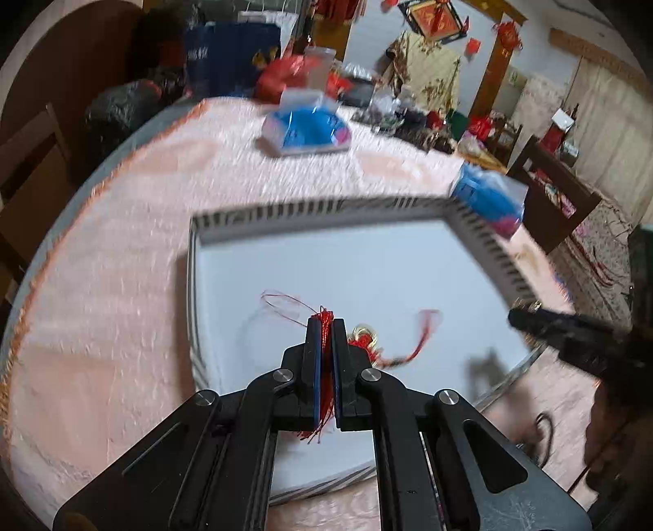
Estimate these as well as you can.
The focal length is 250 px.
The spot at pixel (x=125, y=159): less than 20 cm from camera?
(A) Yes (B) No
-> B
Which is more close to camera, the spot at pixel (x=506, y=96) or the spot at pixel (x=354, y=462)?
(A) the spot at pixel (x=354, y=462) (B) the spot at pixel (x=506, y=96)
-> A
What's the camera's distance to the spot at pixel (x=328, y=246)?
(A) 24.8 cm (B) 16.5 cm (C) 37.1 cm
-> A
